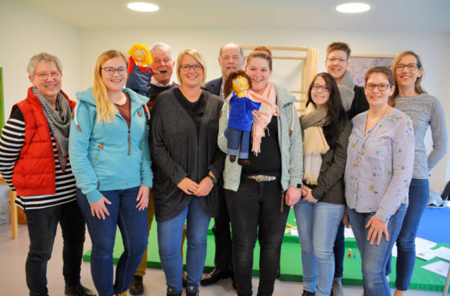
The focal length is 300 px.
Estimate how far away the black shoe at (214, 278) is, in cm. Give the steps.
Edges: (200, 282), (231, 270)
Real span parallel to the image plane ≈ 26.5 cm
Apparent span = √((231 - 200)² + (282 - 270)²) = 33 px
Depth = focal length × real span / apparent span = 300 × 26.5 / 33 = 240.9 cm
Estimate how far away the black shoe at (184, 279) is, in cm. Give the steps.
Edges: (184, 271), (184, 287)
Real span parallel to the image plane ≈ 12.2 cm
Apparent span = 287 - 271 = 16 px
Depth = focal length × real span / apparent span = 300 × 12.2 / 16 = 228.8 cm
